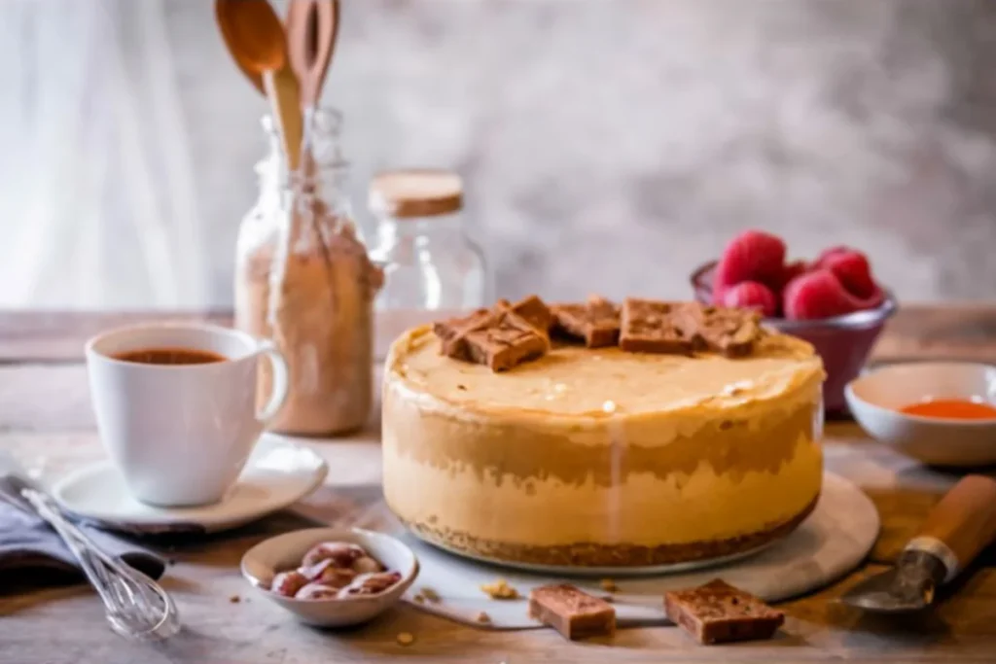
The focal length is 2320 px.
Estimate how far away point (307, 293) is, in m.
1.268
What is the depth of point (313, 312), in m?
1.270
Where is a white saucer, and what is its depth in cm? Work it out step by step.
Location: (239, 506)
Edge pixels: (66, 508), (327, 472)
Size in the image = √((327 − 66)² + (508 − 472)²) = 263 px
Actual size ≈ 13.1 cm
Distance from the camera = focal length × actual size / size in the image = 2320 × 13.1 / 263 = 115.6 cm
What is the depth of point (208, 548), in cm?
112.6
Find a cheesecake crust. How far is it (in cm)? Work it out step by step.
Location: (608, 551)
Edge pixels: (405, 525), (811, 512)
Size in the image = √((811 − 405)² + (525 − 512)²) = 406 px
Actual size ≈ 18.9 cm
Distance from the camera = focal length × actual size / size in the image = 2320 × 18.9 / 406 = 108.0 cm
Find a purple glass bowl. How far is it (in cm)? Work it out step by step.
Location: (823, 336)
Edge pixels: (692, 281), (867, 357)
Size in the image = √((867 − 692)² + (357 − 281)²) = 191 px
Actual size ≈ 10.7 cm
Distance from the camera = focal length × actual size / size in the image = 2320 × 10.7 / 191 = 130.0 cm
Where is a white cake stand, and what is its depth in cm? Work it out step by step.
Location: (650, 584)
Edge pixels: (410, 596), (876, 537)
Size in the image = √((876 − 410)² + (596 − 537)²) = 470 px
Actual size ≈ 22.1 cm
Distance from the camera = focal length × actual size / size in the image = 2320 × 22.1 / 470 = 109.1 cm
